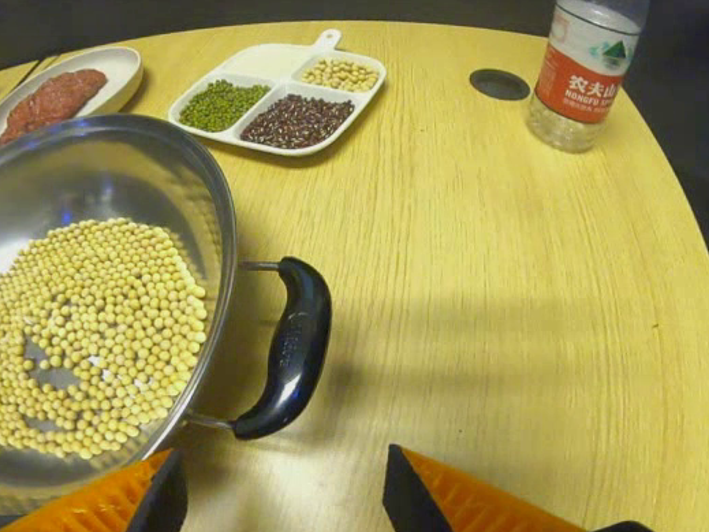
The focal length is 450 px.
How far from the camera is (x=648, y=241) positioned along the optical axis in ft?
0.850

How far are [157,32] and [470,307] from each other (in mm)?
571

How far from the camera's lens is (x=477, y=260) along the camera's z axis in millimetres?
254

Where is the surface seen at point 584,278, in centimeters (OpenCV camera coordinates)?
(14.2, 0.8, 24.4)

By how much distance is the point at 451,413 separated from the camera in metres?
0.202

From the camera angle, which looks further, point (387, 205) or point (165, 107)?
point (165, 107)

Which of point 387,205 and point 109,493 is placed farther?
point 387,205

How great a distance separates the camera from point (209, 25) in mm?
479

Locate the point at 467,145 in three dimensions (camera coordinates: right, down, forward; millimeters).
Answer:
(88, -102, 314)

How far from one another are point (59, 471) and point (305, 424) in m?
0.141

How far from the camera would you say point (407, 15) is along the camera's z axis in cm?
44.9

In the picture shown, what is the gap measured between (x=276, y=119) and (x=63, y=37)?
1.591ft

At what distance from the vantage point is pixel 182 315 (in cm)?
23.1

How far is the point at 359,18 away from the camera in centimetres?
46.0

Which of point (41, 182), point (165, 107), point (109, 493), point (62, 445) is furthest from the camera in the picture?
point (165, 107)

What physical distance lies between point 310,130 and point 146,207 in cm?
13.5

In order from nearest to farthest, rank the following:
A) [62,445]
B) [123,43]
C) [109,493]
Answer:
[109,493] → [62,445] → [123,43]

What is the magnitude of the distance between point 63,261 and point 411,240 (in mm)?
232

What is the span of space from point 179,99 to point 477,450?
0.376 metres

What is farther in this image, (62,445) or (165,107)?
(165,107)

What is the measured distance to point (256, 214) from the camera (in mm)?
282

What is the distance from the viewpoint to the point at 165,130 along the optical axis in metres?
0.223

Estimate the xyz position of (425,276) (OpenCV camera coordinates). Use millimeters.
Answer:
(41, 7, 248)
